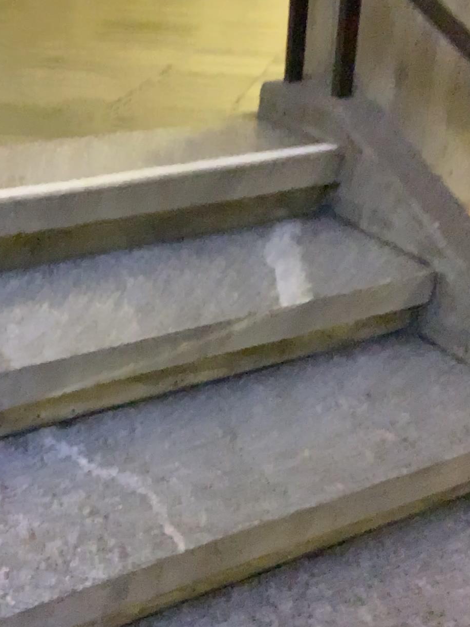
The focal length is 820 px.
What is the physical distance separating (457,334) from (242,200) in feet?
1.73

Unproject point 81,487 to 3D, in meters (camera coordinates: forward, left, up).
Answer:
(1.22, 0.23, -0.26)

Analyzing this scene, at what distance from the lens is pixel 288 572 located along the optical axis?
50.9 inches

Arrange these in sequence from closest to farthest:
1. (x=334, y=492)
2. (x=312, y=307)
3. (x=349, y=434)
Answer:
(x=334, y=492)
(x=349, y=434)
(x=312, y=307)

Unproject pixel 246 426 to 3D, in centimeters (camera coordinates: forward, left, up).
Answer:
(139, -2, -19)

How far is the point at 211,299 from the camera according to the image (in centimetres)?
147

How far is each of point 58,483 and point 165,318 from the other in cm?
34

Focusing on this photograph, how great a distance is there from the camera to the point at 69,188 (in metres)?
1.54

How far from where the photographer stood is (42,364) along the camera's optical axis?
1.27 metres

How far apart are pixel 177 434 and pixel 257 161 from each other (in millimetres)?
643

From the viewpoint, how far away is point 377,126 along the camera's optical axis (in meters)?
1.81

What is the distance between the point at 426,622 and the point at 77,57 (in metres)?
2.18

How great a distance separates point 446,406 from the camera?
146cm

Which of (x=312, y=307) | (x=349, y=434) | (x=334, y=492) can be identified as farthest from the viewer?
(x=312, y=307)

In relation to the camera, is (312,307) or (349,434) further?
(312,307)

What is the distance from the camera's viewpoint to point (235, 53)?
2.84m

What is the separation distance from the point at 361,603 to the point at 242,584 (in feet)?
0.59

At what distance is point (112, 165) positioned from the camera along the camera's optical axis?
1.65 metres

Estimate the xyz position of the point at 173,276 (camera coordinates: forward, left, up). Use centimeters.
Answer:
(155, 12, 7)

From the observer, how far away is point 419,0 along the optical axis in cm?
183

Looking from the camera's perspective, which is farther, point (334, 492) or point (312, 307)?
point (312, 307)

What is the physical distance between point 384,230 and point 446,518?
61 cm
